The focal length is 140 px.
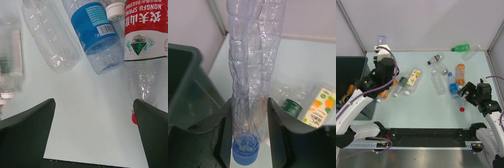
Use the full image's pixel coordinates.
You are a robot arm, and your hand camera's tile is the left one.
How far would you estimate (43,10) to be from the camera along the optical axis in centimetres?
32.8

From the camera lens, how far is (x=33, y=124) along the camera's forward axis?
0.334 feet

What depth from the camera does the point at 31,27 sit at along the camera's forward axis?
332 mm

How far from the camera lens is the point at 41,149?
116 millimetres

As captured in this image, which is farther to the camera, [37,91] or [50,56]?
[37,91]

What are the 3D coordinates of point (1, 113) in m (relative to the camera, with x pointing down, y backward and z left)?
(0.125, -0.609, 0.350)

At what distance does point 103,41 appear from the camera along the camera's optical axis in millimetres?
214

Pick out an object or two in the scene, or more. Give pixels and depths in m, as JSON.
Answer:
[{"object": "red-labelled bottle", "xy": [146, 31], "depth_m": 0.166}, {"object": "blue-labelled bottle", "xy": [95, 24], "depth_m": 0.213}]

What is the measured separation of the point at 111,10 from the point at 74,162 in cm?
38.6

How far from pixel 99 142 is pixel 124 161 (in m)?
0.068

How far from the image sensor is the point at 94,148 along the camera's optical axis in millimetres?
335

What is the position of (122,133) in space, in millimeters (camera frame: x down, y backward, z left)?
(105, -282, -80)

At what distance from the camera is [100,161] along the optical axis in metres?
0.330

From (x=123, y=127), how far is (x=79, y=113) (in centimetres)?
11.5

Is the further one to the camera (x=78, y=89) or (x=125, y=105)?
(x=78, y=89)

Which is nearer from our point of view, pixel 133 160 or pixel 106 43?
pixel 106 43

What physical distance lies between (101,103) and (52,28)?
0.661 ft

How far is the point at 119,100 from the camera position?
0.273 meters
